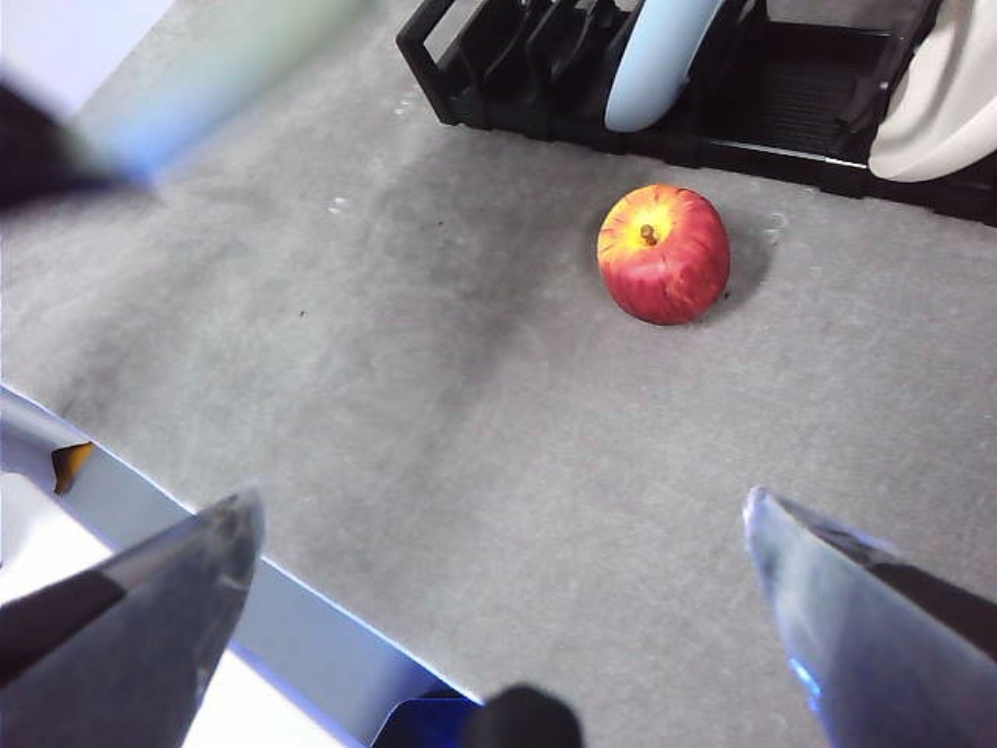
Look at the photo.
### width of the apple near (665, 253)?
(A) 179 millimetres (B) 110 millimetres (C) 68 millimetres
(C) 68 millimetres

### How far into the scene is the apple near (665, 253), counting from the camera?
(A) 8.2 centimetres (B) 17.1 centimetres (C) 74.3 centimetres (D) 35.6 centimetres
(D) 35.6 centimetres

